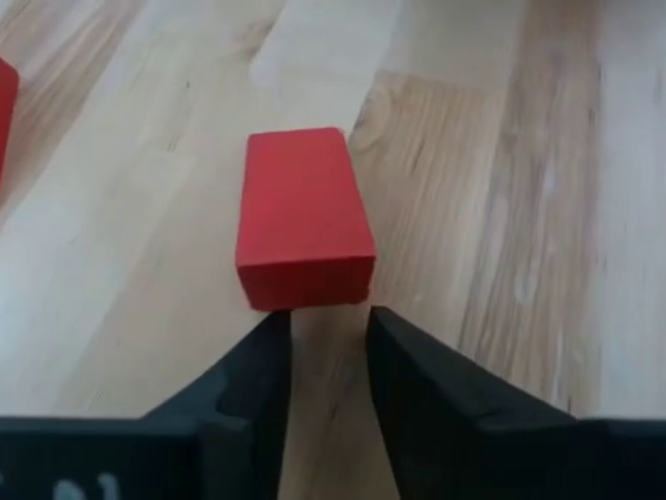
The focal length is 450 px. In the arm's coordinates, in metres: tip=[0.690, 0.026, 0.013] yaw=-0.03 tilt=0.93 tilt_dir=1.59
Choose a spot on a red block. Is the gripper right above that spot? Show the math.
Red block: at (304, 209)
Going straight down, the gripper lands at: (328, 328)
Error right in the picture ≈ -0.005 m
Error up in the picture ≈ 0.016 m
Picture right, in the arm's axes = (cos(yaw), sin(yaw)) = (cos(-0.03), sin(-0.03)) = (1.000, -0.030)
Picture up, in the arm's axes = (-sin(yaw), cos(yaw)) = (0.030, 1.000)
Move = error right · picture right + error up · picture up = -0.005 · (1.000, -0.030) + 0.016 · (0.030, 1.000) = (-0.005, 0.016) m
New position = tip + move = (0.690, 0.026) + (-0.005, 0.016) = (0.685, 0.042) m
Length of the move = √((-0.005)² + 0.016²) = 0.017 m
Lined up (within 0.02 m)? 0.017 < 0.02, so yes
